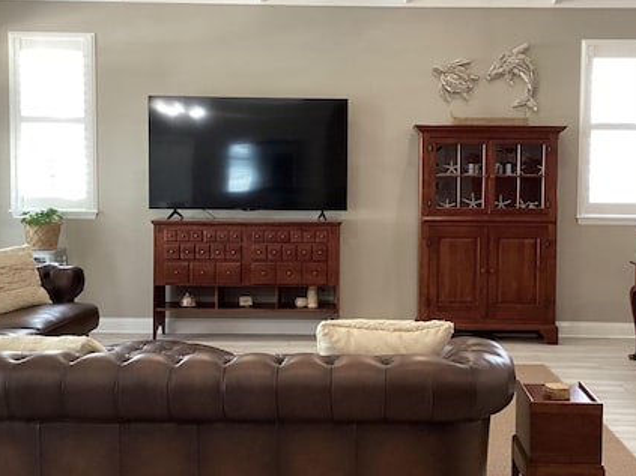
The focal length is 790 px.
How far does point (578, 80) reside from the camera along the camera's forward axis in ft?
23.0

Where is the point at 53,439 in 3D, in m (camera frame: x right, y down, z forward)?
(-0.99, 0.75, 3.07)

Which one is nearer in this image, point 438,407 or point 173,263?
point 438,407

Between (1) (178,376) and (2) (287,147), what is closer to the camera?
(1) (178,376)

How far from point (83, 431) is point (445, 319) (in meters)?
4.30

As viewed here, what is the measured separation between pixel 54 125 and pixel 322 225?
2628 millimetres

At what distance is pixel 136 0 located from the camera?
7133 mm

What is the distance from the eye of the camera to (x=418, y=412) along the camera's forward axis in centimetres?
292

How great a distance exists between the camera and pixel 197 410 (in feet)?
9.73

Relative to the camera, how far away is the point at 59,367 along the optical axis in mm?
2991

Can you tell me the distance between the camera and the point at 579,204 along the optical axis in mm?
7075

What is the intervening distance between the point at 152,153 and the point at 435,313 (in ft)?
9.32

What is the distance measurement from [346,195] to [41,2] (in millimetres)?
3232

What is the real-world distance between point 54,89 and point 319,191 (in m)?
2.59

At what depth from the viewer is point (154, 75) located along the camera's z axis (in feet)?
23.7

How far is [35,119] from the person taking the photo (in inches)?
288

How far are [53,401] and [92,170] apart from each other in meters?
4.60

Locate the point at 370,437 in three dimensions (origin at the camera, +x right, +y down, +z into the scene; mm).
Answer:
(199, 750, 2993)

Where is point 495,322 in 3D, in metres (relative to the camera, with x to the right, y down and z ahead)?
(1.55, 0.73, 6.85)

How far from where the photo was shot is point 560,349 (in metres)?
6.69

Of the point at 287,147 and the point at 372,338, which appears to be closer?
the point at 372,338
